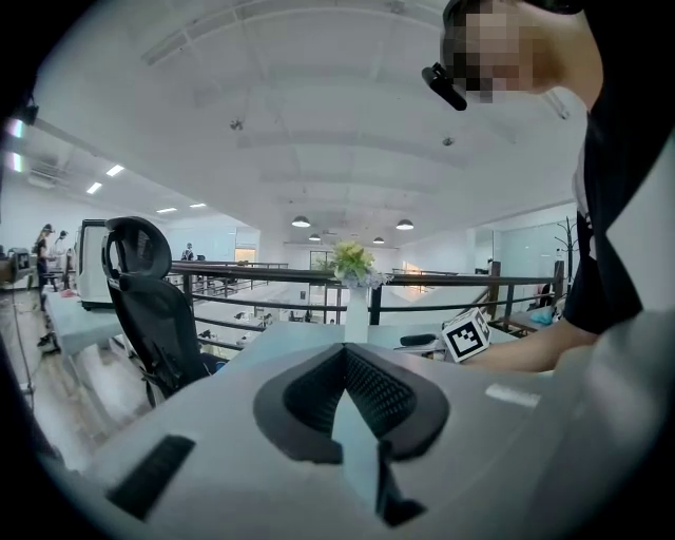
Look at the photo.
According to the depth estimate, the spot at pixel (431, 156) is 2.89 m from the camera.
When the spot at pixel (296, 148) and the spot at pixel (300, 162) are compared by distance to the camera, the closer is the spot at pixel (296, 148).
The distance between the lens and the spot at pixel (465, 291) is 2.65 m.
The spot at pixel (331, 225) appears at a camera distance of 6.24 m.
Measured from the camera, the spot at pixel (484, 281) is 1.04 m away.
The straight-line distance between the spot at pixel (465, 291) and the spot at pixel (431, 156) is 3.02 m.
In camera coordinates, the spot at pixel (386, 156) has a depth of 3.19 m.
